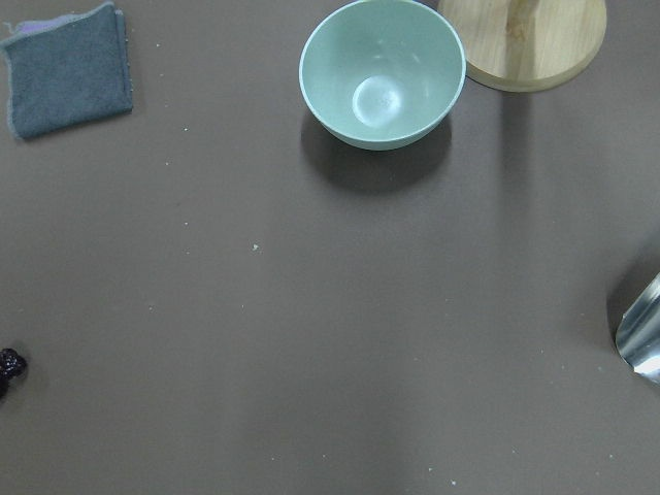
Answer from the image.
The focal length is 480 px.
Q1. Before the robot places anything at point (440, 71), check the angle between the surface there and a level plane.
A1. 59 deg

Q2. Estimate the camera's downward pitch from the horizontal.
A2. 75 deg

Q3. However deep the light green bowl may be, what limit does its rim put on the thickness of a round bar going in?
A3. 12.5 cm

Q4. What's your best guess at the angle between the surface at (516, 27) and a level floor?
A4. 4 deg

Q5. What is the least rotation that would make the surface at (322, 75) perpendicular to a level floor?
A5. 33 deg

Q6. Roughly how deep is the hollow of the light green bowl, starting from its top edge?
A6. 4.7 cm

